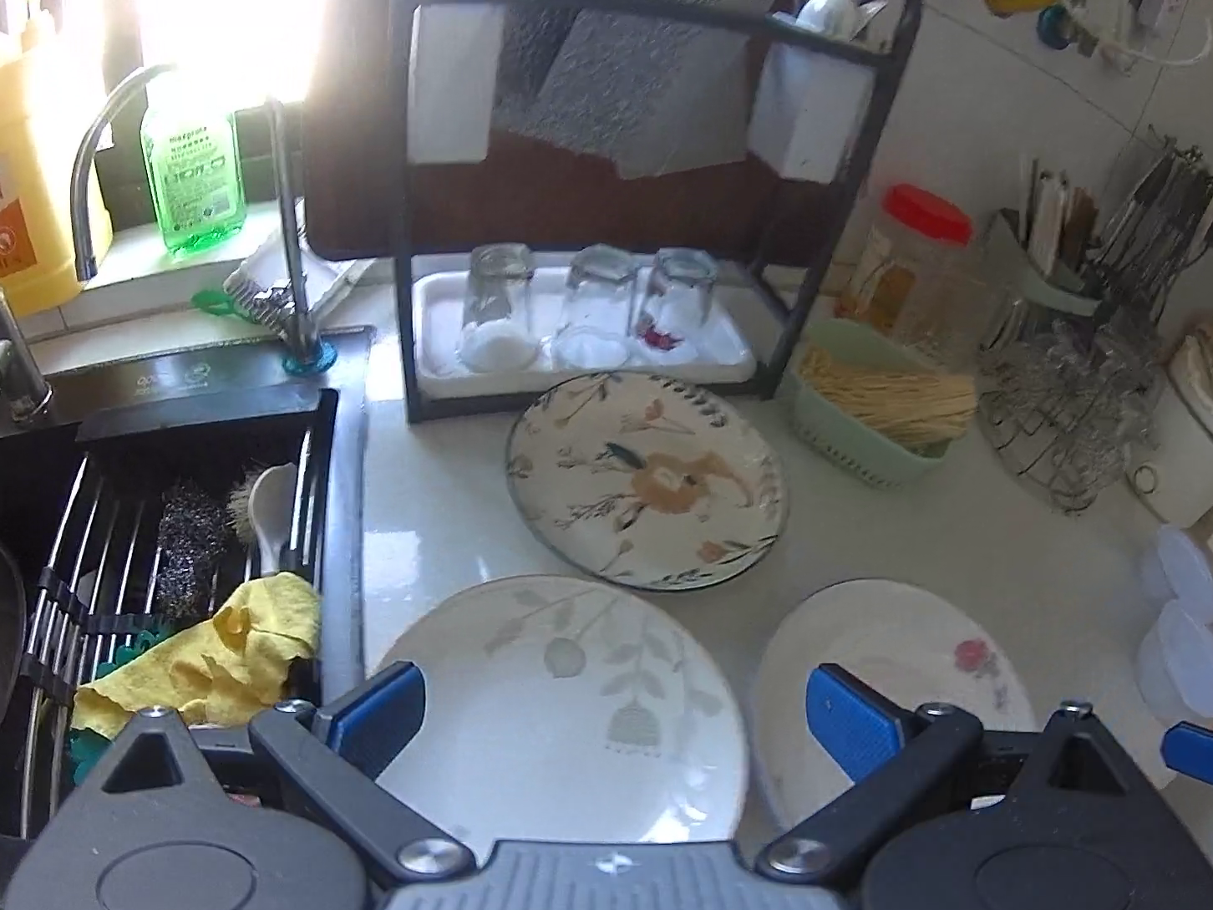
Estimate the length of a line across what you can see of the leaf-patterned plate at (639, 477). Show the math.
True size ≈ 18.2 cm
Opposite edges: (509, 481), (784, 481)
Size in pixels = 784 - 509 = 275 px
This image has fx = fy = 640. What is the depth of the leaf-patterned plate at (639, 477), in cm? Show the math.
Distance = focal length × true size / size in pixels = 640 × 18.2 / 275 = 42.4 cm
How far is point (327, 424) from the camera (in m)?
0.42
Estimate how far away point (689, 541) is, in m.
0.41
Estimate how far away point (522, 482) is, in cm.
39.6
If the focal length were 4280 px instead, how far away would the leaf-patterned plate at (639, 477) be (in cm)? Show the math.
Distance = focal length × true size / size in pixels = 4280 × 18.2 / 275 = 283.3 cm
